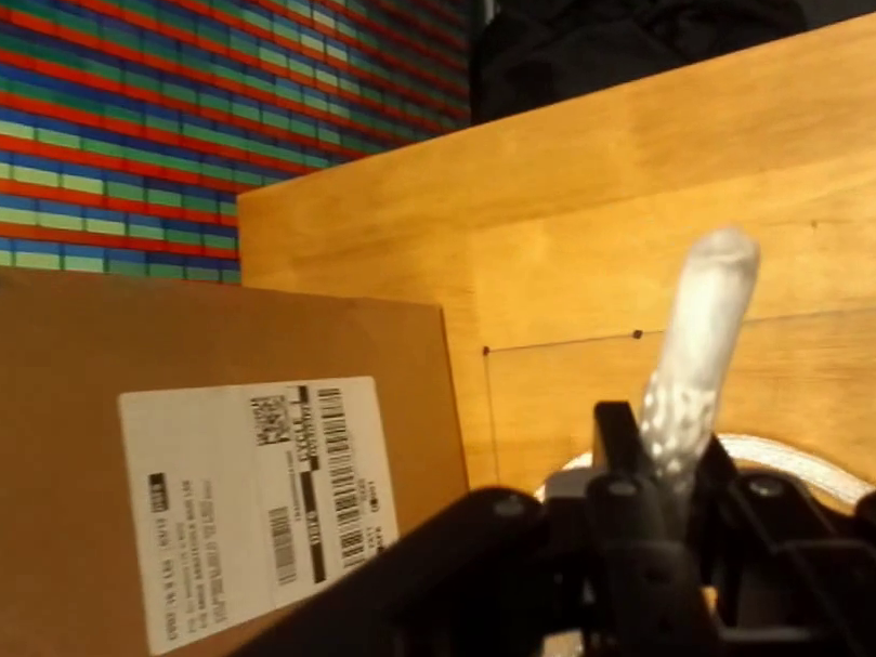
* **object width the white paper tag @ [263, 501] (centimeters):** 9.9
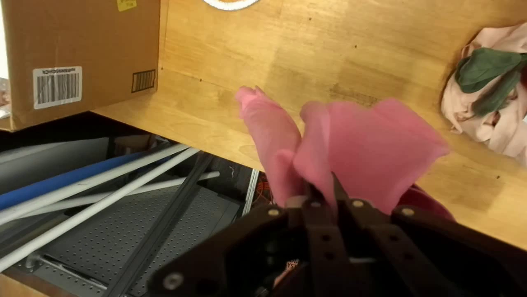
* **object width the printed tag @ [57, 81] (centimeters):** 4.9
